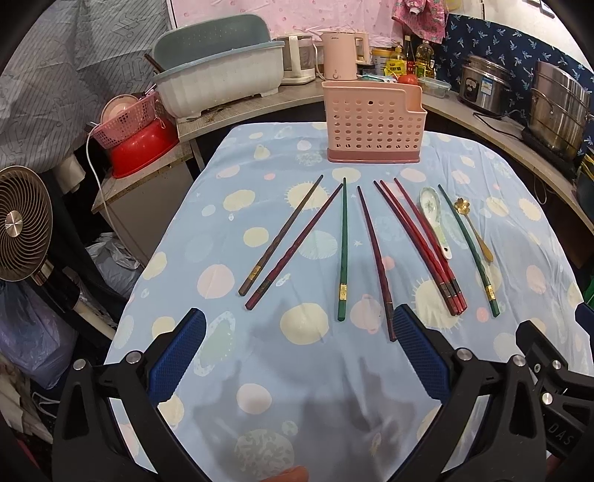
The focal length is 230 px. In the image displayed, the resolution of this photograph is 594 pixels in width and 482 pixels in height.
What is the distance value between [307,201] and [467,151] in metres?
0.414

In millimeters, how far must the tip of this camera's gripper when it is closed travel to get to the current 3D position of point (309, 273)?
123

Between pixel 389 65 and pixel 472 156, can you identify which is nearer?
pixel 472 156

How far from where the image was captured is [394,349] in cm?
18.3

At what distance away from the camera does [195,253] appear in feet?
0.936

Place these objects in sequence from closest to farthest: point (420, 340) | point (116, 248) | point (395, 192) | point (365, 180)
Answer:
point (420, 340) < point (395, 192) < point (365, 180) < point (116, 248)

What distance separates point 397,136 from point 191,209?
38.3 centimetres

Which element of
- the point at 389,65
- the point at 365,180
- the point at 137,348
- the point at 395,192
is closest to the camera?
the point at 137,348

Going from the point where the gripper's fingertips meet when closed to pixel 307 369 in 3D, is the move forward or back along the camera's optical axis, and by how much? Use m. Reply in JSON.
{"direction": "forward", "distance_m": 0.050}

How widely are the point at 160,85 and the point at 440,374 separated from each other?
2.455 ft

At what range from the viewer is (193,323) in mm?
95

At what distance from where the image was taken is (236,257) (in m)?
0.276

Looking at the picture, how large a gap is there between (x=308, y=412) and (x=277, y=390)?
0.110ft

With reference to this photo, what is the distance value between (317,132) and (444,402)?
51.8 centimetres

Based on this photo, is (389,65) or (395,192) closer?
(395,192)

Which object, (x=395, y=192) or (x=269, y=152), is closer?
(x=395, y=192)

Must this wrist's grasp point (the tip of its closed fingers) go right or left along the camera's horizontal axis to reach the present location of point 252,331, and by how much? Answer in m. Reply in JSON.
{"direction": "left", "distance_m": 0.044}

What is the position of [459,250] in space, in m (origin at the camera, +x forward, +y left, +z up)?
(0.246, -0.213, -0.012)

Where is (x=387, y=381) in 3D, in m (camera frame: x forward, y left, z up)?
(0.163, -0.080, -0.125)

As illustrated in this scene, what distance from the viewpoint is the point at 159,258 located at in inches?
11.12

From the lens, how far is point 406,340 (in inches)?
3.71

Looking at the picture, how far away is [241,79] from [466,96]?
0.914 meters

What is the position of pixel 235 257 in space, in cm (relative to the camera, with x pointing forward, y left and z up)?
(27.6, 7.7, -2.1)

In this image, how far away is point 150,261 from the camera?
0.281 metres

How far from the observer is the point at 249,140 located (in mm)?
478

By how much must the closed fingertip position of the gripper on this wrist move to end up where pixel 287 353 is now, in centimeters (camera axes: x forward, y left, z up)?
(6.1, 0.9, -6.9)

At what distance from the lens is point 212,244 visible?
11.58 inches
